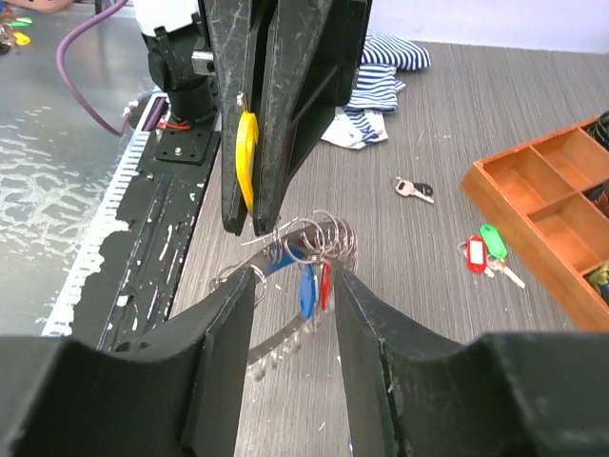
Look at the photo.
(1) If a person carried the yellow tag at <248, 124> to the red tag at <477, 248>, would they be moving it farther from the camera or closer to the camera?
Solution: farther
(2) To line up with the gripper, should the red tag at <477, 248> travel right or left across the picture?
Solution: left
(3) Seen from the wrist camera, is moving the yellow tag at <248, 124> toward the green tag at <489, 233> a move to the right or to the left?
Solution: right
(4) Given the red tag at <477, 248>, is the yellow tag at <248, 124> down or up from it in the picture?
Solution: up
